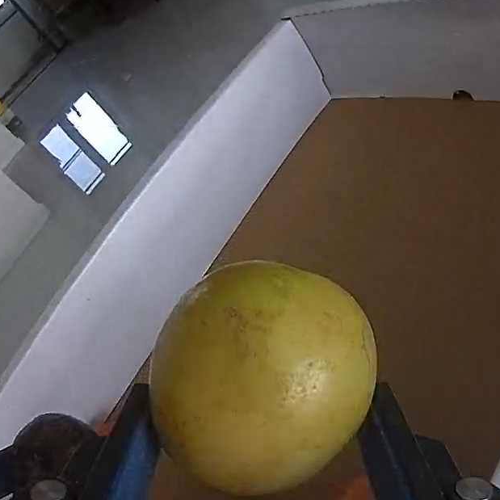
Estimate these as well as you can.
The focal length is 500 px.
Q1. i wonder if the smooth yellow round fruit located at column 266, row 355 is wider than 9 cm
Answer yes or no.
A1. No.

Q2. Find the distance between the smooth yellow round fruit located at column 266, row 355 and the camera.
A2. 0.090 m.

